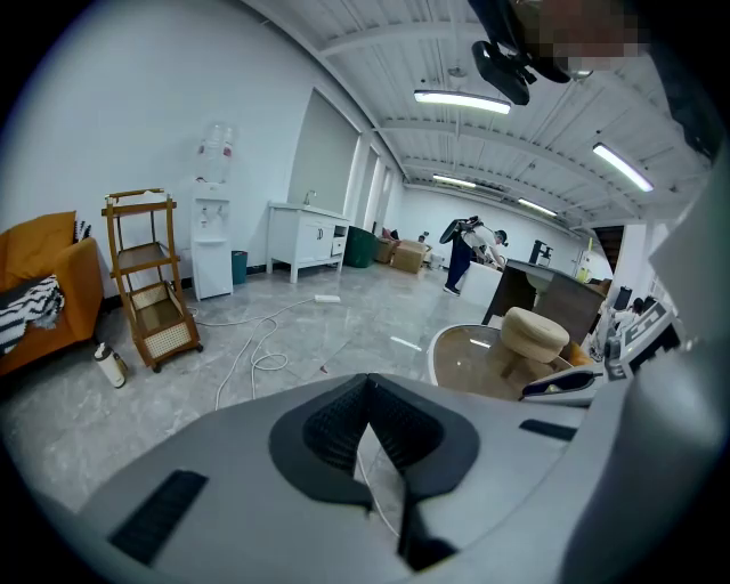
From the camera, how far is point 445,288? Approx. 2.63m
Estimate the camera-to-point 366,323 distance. Approx. 1.24m
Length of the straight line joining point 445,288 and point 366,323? Approx. 1.93m
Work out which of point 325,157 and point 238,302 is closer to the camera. Point 238,302
